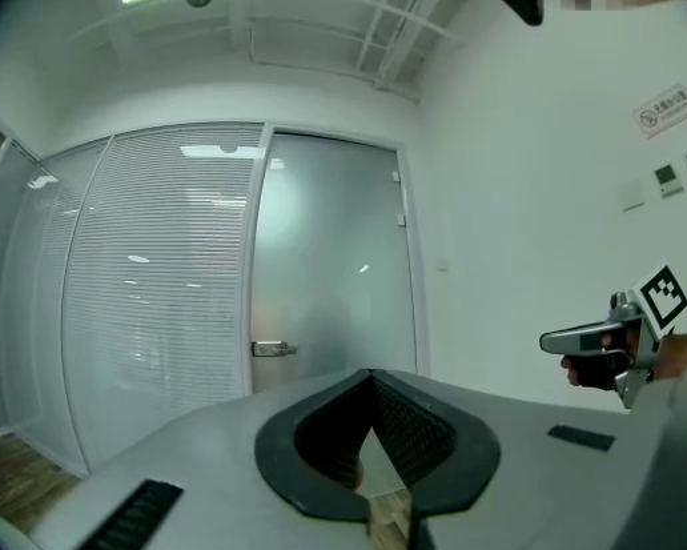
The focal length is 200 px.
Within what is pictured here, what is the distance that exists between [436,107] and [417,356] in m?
1.802

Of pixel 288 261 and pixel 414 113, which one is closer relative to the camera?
pixel 288 261

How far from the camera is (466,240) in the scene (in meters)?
0.998

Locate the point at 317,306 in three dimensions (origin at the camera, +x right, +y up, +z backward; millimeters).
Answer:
(-129, -158, -988)

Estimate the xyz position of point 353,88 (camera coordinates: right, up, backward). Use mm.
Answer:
(47, 1504, -1275)

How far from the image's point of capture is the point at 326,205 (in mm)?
1091

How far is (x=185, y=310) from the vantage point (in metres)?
0.811

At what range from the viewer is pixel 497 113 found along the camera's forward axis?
0.738 meters

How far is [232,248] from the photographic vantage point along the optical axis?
904 mm

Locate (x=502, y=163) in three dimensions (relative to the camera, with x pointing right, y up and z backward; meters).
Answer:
(0.796, 0.578, -0.762)

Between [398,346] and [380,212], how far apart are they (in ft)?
2.563

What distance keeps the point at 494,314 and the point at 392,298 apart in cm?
53.6

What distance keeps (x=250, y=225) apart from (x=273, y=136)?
0.634 metres

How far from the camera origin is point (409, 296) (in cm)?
108.8

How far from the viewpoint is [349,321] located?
1.004m

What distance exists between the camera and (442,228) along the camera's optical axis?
3.844ft

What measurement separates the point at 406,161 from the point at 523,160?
745 mm

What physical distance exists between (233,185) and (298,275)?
591mm

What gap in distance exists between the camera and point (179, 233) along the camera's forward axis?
0.855 metres

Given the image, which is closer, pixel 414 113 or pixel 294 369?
pixel 294 369

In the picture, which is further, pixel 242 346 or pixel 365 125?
pixel 365 125
